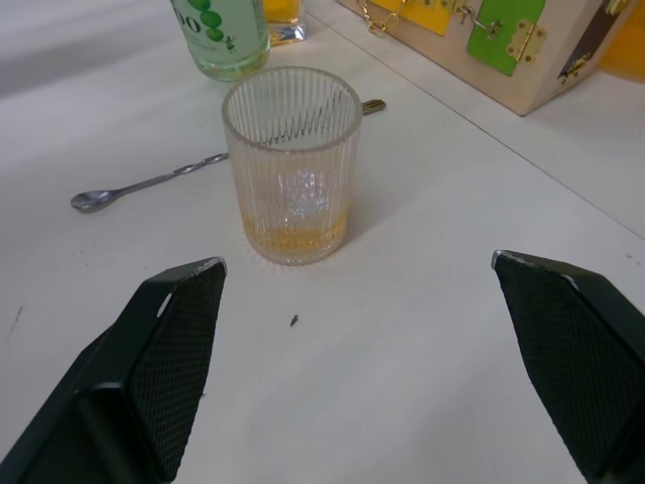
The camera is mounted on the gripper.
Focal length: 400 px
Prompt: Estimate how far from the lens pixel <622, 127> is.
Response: Approximately 13.4 inches

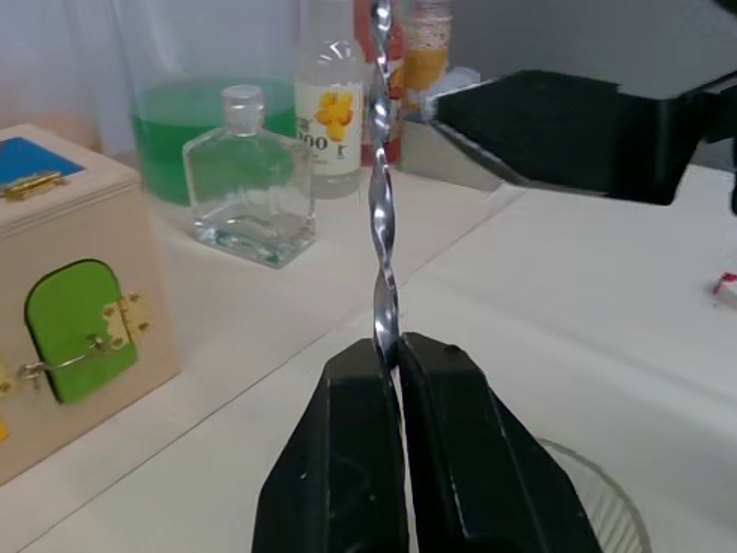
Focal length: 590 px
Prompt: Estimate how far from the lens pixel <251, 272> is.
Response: Approximately 17.9 inches

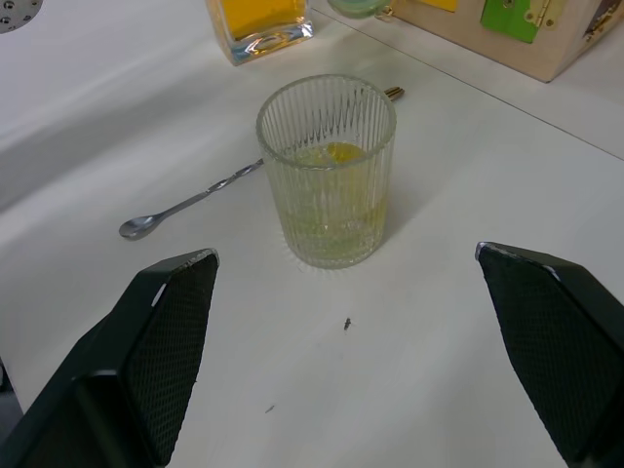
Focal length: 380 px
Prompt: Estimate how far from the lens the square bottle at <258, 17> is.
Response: Approximately 13.9 inches

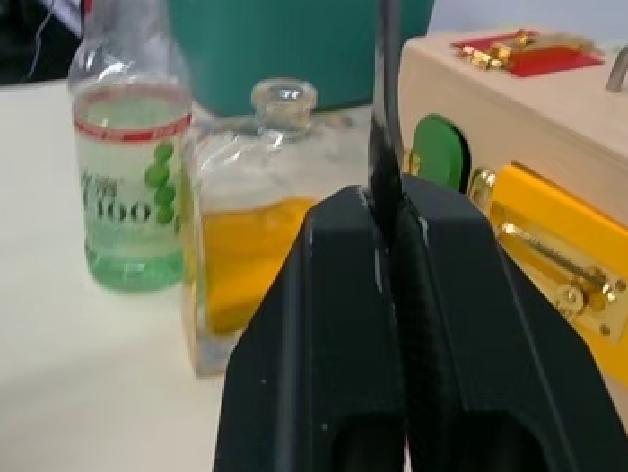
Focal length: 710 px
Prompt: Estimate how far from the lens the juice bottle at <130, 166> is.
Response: Approximately 14.4 inches

